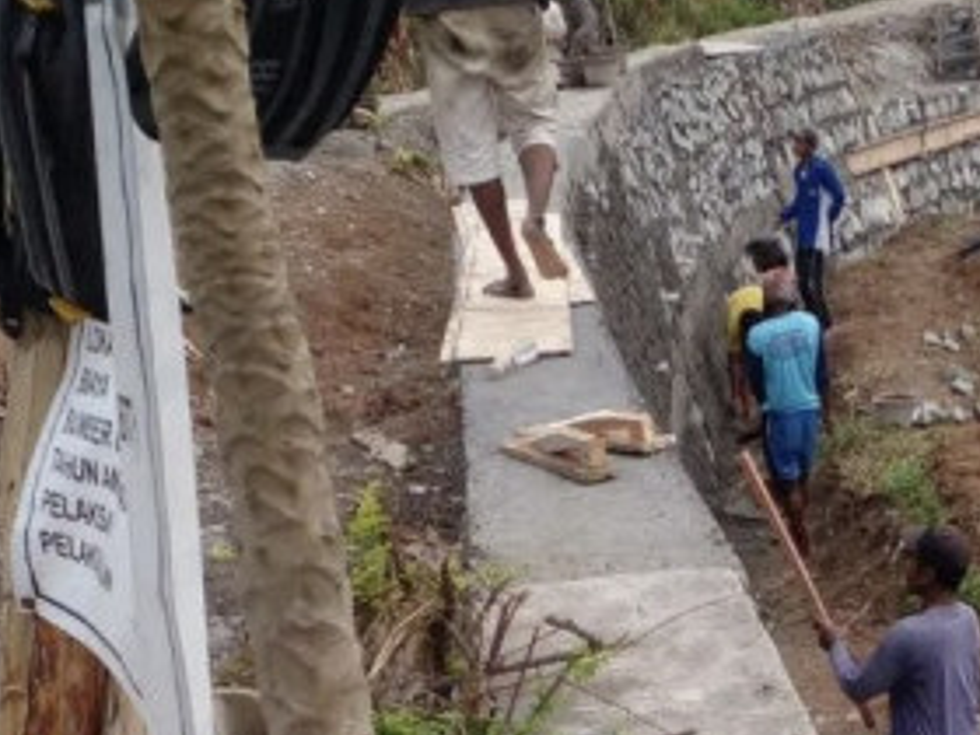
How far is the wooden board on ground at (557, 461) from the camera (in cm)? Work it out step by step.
Edge pixels: (506, 440), (613, 476)
Actual span ≈ 26.4 cm
Span in the image = sqrt((613 - 506)^2 + (476 - 440)^2) = 113 px
Focal length ≈ 1930 px
Distance = focal length * actual span / span in the image = 1930 * 26.4 / 113 = 450.9 cm
